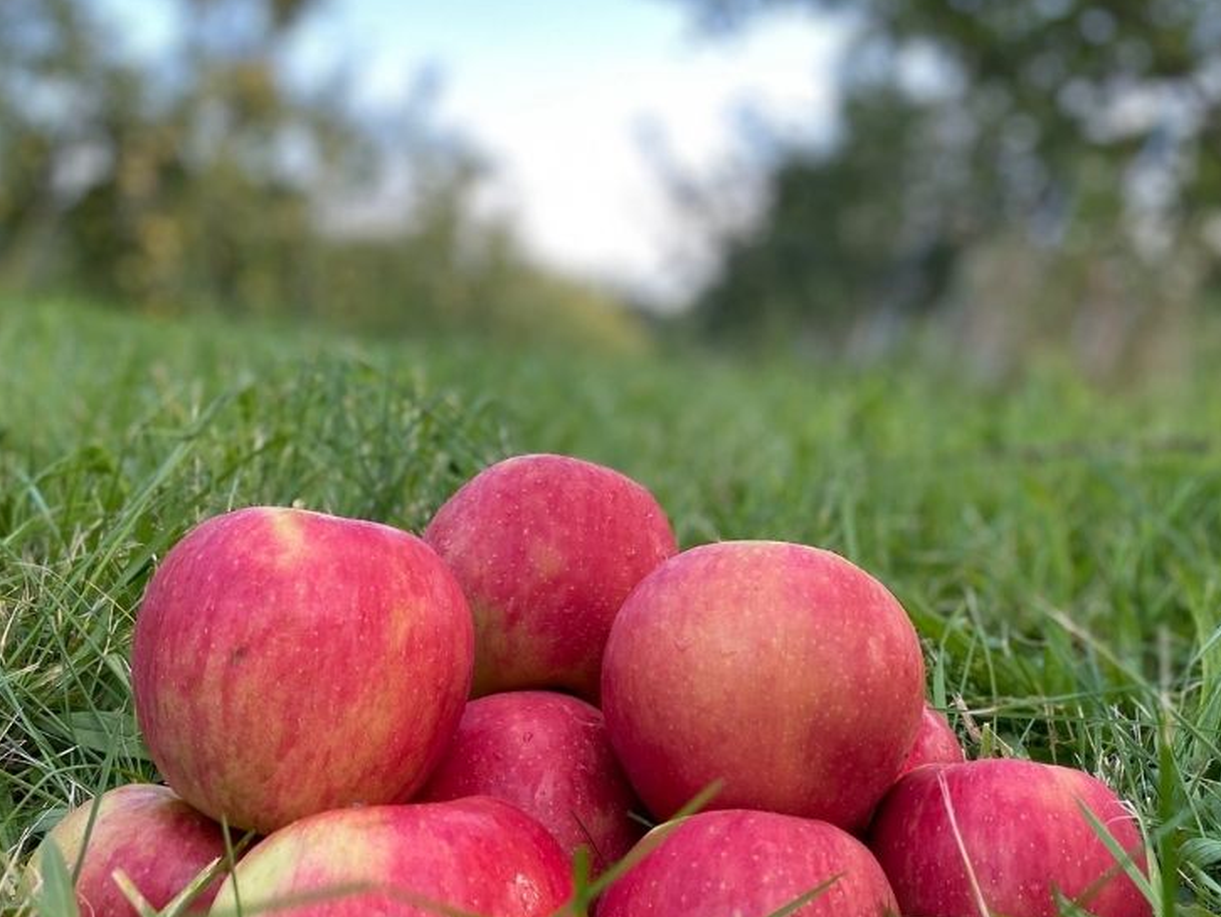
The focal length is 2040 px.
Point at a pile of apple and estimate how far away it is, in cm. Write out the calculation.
Pixel: (559, 776)
Opposite edges: (79, 810), (1131, 818)
Span in the image = sqrt((1131 - 79)^2 + (818 - 810)^2) = 1052 px
Real span ≈ 24.0 cm
Depth = focal length * real span / span in the image = 2040 * 24.0 / 1052 = 46.5 cm
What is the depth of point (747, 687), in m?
0.470
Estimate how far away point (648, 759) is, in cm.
47.9
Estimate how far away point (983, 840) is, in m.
0.473
